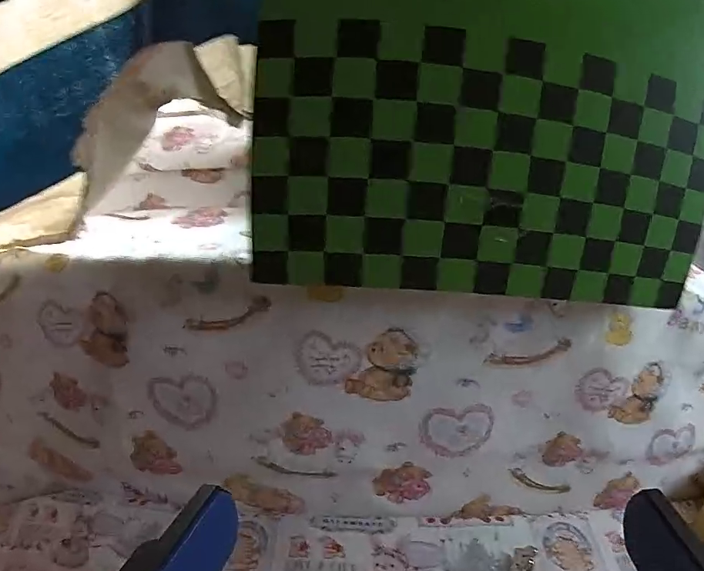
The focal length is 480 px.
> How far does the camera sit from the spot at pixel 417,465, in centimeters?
22.5 cm
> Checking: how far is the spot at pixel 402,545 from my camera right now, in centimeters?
21.6 cm
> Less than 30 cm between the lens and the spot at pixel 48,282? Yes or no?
yes
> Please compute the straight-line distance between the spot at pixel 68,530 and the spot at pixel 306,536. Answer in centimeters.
14.4 cm
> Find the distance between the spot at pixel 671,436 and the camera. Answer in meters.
0.215 m
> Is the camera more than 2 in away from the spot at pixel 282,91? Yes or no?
yes
